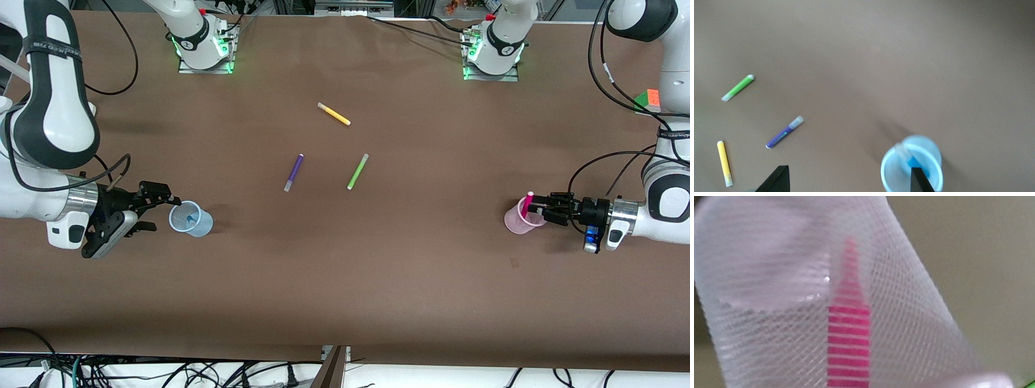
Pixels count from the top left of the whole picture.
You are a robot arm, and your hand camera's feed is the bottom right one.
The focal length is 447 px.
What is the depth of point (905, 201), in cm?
19.9
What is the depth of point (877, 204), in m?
0.168
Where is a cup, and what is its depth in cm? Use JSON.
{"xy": [782, 260], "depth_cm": 14.7}
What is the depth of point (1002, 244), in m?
0.275
